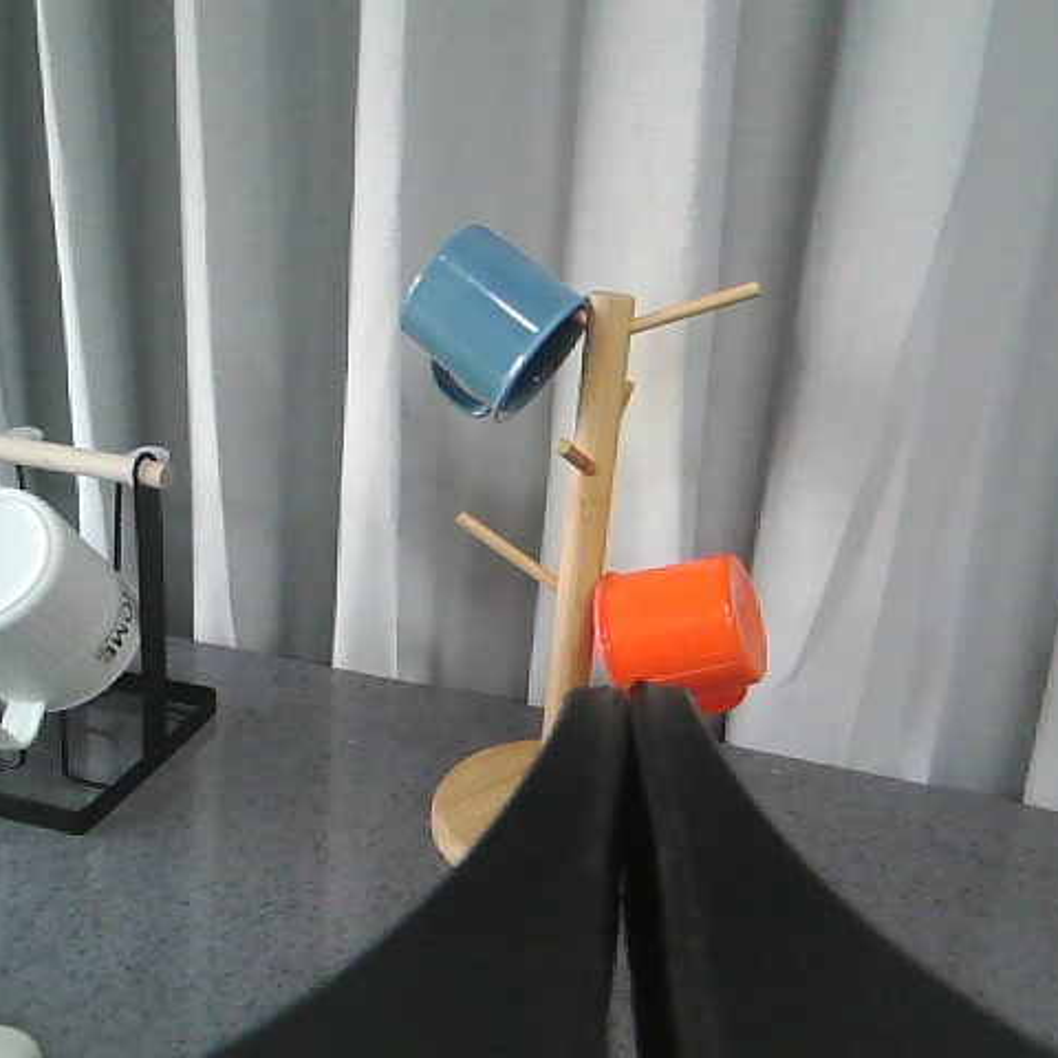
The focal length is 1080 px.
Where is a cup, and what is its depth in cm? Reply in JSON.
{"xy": [29, 616], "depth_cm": 48.6}
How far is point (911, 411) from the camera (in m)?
0.598
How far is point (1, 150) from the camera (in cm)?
66.7
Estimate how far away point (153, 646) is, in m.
0.596
